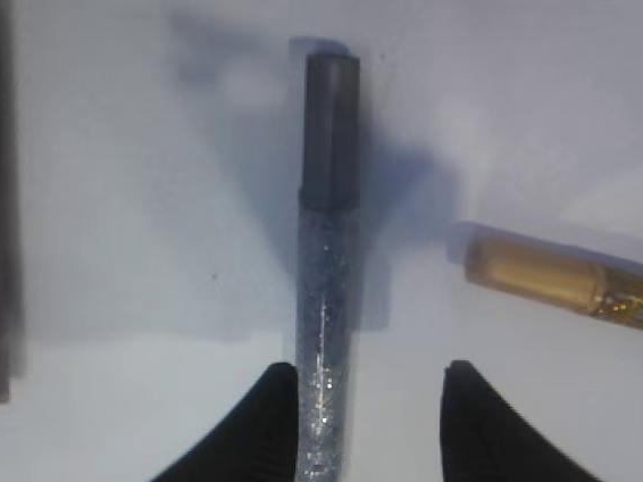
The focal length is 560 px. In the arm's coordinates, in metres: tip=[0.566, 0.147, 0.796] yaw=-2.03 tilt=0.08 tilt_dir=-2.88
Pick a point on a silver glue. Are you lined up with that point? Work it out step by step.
Silver glue: at (324, 342)
Going straight down, the gripper lands at: (363, 326)
Gap right in the picture ≈ -0.010 m
Gap up in the picture ≈ 0.000 m
Picture right, in the arm's axes = (cos(yaw), sin(yaw)) = (cos(-2.03), sin(-2.03)) = (-0.443, -0.896)
Picture up, in the arm's axes = (-sin(yaw), cos(yaw)) = (0.896, -0.443)
Move = gap right × picture right + gap up × picture up = -0.010 × (-0.443, -0.896) + 0.000 × (0.896, -0.443) = (0.004, 0.009) m
New position = tip + move = (0.566, 0.147) + (0.004, 0.009) = (0.570, 0.156) m
Length of the move = √(0.004² + 0.009²) = 0.010 m
Lined up (within 0.02 m)? 0.010 < 0.02, so yes
